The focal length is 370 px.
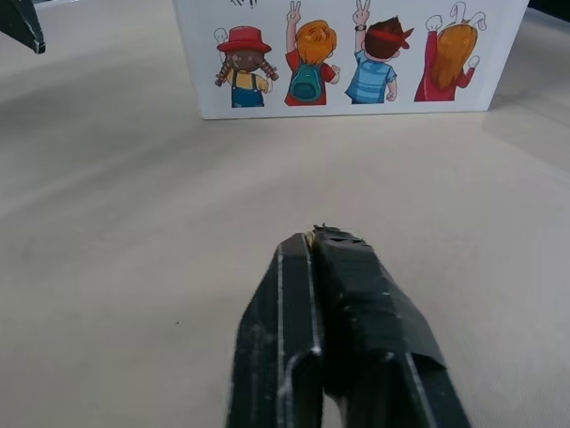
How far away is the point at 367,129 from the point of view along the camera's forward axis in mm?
198

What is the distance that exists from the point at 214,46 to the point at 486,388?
18.1cm

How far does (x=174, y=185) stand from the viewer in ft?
0.581

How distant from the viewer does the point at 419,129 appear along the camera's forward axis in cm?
19.6

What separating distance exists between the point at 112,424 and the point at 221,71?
0.533 feet

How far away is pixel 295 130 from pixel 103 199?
0.104 metres

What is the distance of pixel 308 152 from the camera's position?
0.188m

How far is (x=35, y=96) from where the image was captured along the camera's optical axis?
0.249 m

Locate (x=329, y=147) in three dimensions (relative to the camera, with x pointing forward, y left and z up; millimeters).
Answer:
(189, -23, 34)

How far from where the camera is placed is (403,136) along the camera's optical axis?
193 millimetres

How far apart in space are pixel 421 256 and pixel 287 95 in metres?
0.110

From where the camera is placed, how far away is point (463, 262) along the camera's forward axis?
5.49 inches

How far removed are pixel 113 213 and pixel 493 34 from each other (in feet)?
0.637

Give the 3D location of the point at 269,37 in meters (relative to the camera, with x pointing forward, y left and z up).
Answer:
(0.178, 0.008, 0.086)

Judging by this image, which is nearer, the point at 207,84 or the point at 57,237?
the point at 57,237

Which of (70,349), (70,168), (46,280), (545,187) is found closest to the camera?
(70,349)

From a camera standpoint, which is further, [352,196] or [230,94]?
[230,94]

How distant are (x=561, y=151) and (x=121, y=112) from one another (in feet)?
0.797

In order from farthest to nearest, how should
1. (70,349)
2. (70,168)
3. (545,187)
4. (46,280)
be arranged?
1. (70,168)
2. (545,187)
3. (46,280)
4. (70,349)

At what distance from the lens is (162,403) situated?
108 mm

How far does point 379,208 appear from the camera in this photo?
0.161 meters

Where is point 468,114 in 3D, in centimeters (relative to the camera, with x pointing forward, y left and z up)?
(20.4, -10.0, 5.4)

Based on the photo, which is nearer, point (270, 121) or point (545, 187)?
point (545, 187)
